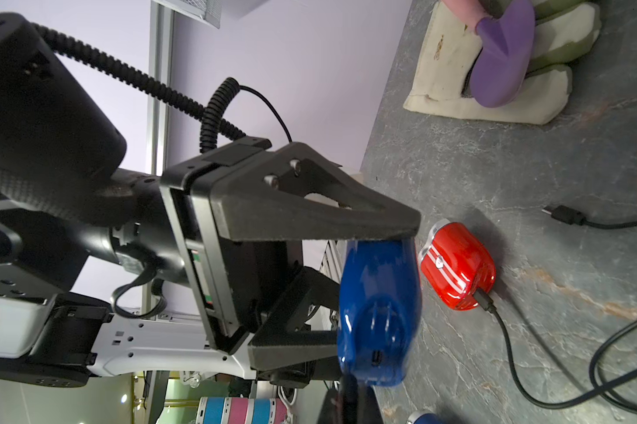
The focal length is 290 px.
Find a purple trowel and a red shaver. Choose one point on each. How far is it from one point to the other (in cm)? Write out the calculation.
Purple trowel: at (507, 33), depth ≈ 24.4 cm
Red shaver: at (454, 259), depth ≈ 23.3 cm
Difference across the image ≈ 18.1 cm
Depth difference = 24.4 - 23.3 = 1.1 cm
Straight-line distance = √(difference across the image² + depth difference²) = √(18.1² + 1.1²) = 18.1 cm
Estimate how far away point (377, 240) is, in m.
0.122
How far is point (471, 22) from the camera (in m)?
0.279
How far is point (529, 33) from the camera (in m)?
0.212
